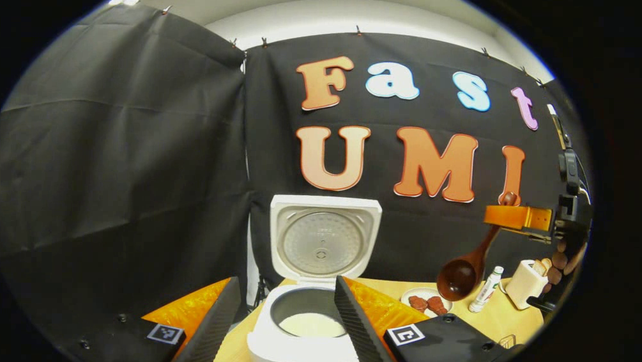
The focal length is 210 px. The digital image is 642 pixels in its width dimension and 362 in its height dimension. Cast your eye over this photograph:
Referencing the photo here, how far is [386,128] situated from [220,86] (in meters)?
0.81

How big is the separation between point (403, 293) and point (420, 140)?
68.6cm

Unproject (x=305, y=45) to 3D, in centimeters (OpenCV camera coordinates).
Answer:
(-4.2, -88.3, 93.0)

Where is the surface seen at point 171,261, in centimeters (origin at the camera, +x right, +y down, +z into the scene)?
(-52.6, 32.3, 53.1)

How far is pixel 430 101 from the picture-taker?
75.4 cm

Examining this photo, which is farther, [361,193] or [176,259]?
[361,193]

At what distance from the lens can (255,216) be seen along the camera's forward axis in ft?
3.51

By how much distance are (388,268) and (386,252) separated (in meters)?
0.10

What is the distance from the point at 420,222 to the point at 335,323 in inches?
22.67

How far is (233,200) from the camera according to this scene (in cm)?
93.4

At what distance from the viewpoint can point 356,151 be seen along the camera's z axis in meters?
0.87

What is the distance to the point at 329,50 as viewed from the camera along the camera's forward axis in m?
0.89

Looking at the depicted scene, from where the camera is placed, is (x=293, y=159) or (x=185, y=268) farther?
(x=293, y=159)

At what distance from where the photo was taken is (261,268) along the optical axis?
1.08 m

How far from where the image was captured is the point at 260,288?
1.11m

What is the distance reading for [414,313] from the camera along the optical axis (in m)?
0.08

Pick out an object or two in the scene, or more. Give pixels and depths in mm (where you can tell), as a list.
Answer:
- white toaster (524, 283)
- white plate (407, 296): 584 mm
- small white bottle (487, 288)
- white rice cooker (305, 359)
- wooden spoon (463, 272)
